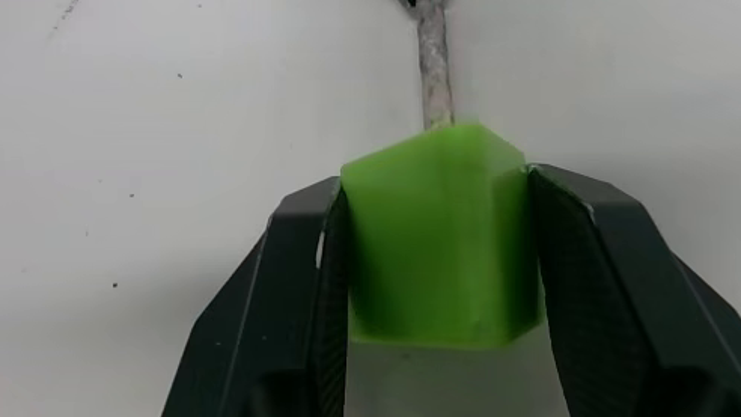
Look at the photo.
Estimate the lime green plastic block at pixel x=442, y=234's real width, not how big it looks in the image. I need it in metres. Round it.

0.03 metres.

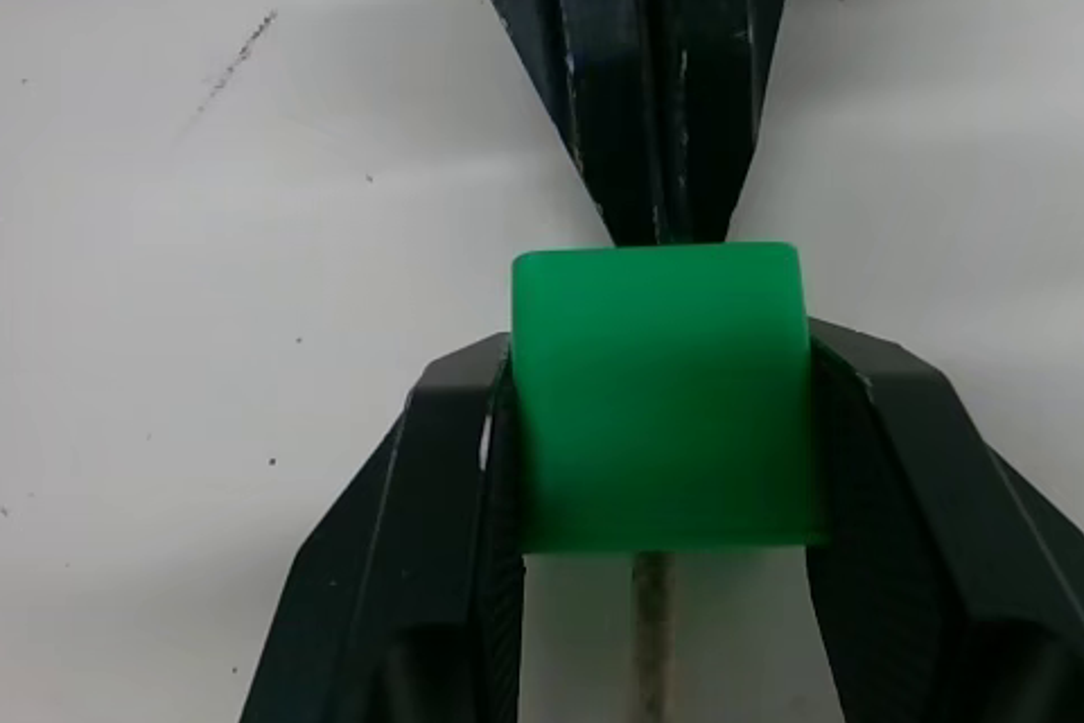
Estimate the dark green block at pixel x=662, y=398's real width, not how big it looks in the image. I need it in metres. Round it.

0.03 metres.

